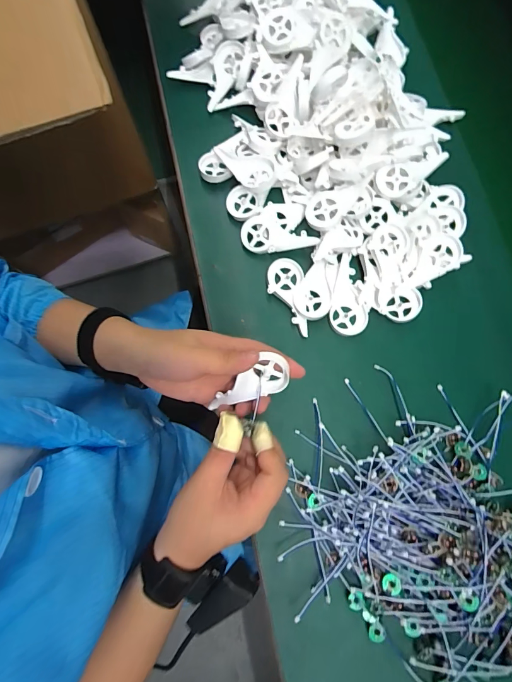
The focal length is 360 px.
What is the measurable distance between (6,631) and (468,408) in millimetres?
448

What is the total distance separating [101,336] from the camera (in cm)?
34.4

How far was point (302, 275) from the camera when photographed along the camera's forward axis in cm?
44.1

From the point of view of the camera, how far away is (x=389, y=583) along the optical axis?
35.0 cm

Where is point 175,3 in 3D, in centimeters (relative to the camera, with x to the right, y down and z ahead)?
(-12.6, -53.0, 56.8)

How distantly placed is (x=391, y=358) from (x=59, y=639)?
386 millimetres

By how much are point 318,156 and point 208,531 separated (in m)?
0.417

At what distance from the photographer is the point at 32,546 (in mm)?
241

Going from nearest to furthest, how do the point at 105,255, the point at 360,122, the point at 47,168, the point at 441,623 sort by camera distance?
1. the point at 441,623
2. the point at 360,122
3. the point at 47,168
4. the point at 105,255

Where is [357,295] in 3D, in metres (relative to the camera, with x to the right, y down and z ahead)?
(0.122, -0.055, 0.434)

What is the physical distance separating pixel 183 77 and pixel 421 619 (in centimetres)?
70.6

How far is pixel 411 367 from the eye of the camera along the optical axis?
42.3 centimetres

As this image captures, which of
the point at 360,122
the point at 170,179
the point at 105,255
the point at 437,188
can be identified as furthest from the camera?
the point at 105,255

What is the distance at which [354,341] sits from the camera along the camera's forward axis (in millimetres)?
432

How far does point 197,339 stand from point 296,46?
16.44 inches

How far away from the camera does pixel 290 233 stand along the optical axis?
0.443m

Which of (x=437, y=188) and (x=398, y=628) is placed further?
(x=437, y=188)

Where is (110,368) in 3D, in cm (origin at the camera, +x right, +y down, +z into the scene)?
(-15.0, 2.8, 37.2)

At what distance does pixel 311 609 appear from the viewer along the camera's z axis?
14.37 inches

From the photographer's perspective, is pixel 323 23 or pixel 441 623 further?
pixel 323 23

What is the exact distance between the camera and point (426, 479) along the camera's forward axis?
1.226 feet

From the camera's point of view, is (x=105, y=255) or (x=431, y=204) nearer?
(x=431, y=204)

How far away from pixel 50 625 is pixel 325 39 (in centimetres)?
63.3
